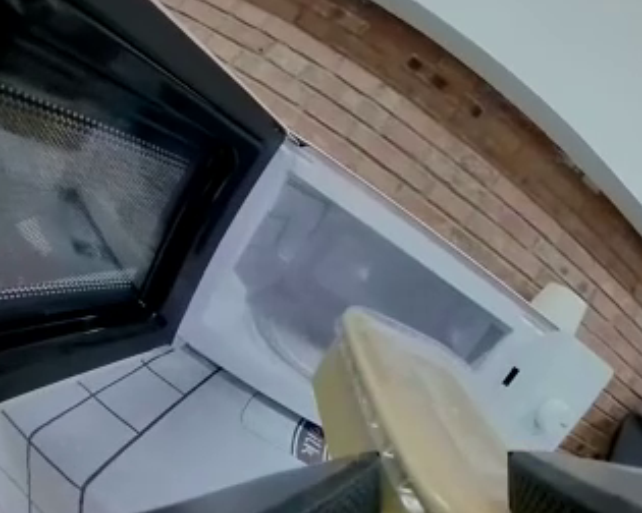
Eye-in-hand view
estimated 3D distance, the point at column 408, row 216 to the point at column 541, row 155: 64.7 cm
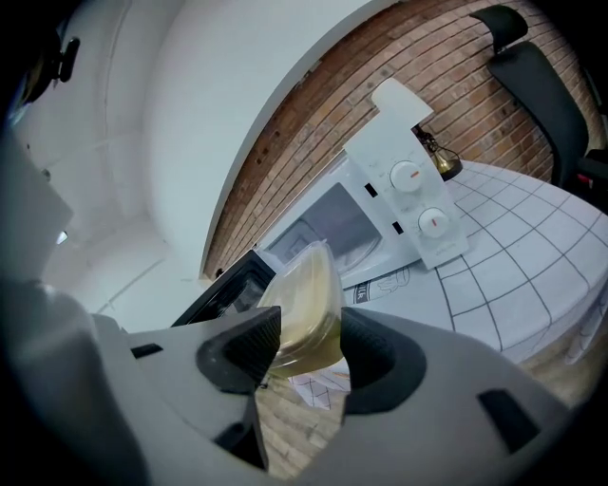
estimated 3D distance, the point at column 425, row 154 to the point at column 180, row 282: 301.9 cm
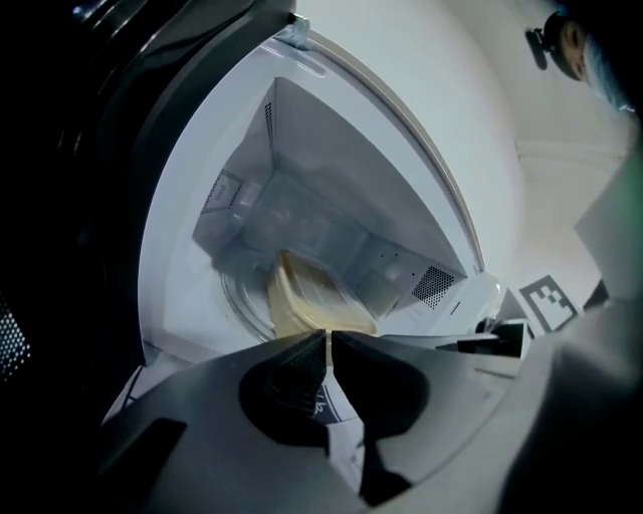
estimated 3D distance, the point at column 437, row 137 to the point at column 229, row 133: 72.3 cm
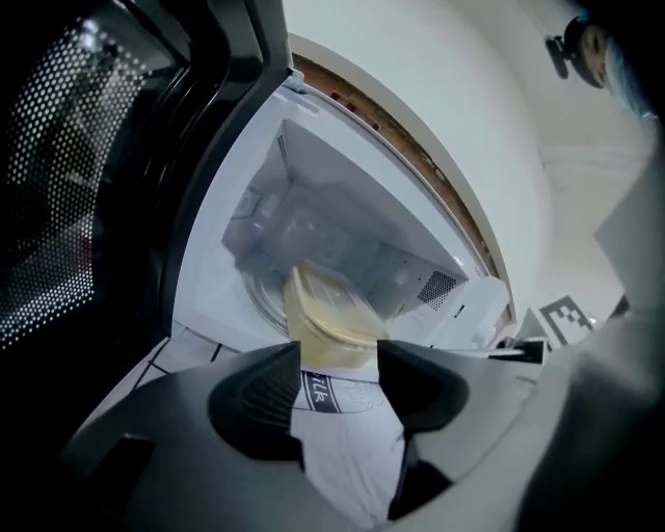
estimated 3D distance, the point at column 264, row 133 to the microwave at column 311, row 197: 28.0 cm
